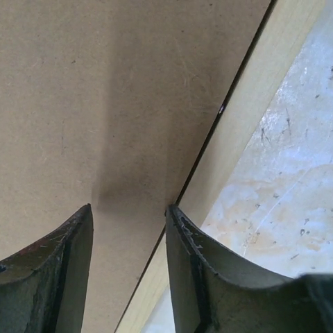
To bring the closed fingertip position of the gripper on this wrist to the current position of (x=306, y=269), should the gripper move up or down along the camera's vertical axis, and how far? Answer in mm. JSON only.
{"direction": "down", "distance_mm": 37}

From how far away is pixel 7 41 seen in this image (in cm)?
12.4

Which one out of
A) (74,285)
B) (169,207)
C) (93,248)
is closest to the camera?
(74,285)

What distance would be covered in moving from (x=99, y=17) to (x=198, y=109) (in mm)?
55

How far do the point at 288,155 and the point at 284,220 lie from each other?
0.125 feet

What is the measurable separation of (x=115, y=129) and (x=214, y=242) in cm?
7.0

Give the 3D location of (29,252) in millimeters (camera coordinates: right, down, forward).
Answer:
(-40, 25, 83)

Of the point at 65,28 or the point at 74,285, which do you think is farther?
the point at 65,28

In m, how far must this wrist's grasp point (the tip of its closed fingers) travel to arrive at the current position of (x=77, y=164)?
0.035

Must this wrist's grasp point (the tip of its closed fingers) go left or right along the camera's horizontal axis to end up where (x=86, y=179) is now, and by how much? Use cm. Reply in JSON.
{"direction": "left", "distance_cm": 2.2}

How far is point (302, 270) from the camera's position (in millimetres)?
180

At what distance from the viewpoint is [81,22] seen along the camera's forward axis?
11.9cm

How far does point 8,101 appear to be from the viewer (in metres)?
0.137

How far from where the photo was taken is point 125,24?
11.9 cm

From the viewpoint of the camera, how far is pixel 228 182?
15.7 centimetres

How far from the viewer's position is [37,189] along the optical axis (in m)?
0.158

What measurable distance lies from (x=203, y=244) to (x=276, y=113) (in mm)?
74

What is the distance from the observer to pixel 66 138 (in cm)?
14.3

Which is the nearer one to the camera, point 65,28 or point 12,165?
point 65,28

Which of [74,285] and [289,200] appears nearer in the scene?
[74,285]

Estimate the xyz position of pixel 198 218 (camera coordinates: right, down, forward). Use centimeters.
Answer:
(1.6, 2.7, 16.0)

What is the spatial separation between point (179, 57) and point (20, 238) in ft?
0.461

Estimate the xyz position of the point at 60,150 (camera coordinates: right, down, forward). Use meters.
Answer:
(-0.054, -0.008, 0.146)

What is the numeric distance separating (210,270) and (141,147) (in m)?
0.080

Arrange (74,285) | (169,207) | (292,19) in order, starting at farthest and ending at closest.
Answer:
(169,207)
(292,19)
(74,285)

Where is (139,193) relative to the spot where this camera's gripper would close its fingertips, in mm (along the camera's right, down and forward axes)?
(5, -7, 6)

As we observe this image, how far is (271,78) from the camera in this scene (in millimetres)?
126
